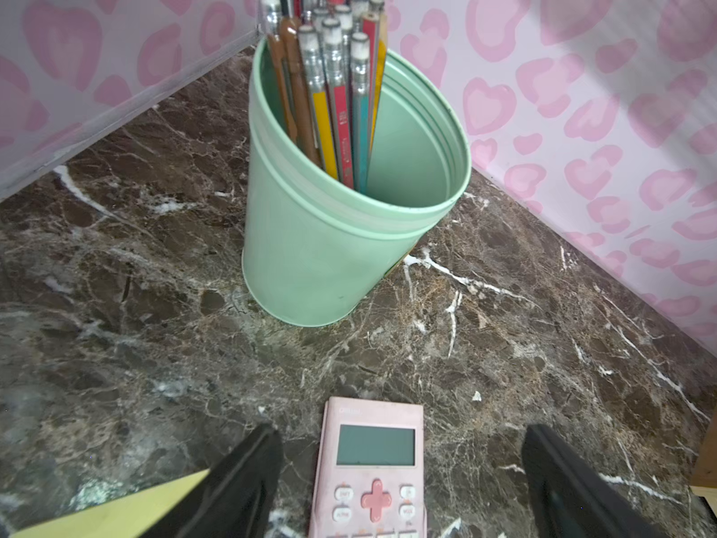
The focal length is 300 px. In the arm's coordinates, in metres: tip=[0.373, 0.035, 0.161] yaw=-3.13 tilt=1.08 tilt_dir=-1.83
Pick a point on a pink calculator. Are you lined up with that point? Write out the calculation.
Pink calculator: pixel (376, 447)
Spot straight below the gripper: (306, 453)
Gap right in the image ~ 0.044 m
Gap up in the image ~ 0.003 m
Image right, in the arm's axes = (cos(yaw), sin(yaw)) = (cos(-3.13), sin(-3.13)) = (-1.000, -0.012)
Image up, in the arm's axes = (-sin(yaw), cos(yaw)) = (0.012, -1.000)
Move = gap right * image right + gap up * image up = 0.044 * (-1.000, -0.012) + 0.003 * (0.012, -1.000) = (-0.044, -0.004) m
Target = tip + move = (0.373, 0.035) + (-0.044, -0.004) = (0.329, 0.031) m
Length of the move = sqrt((-0.044)**2 + (-0.004)**2) = 0.044 m
Lined up (within 0.02 m)? 0.044 >= 0.02, so no
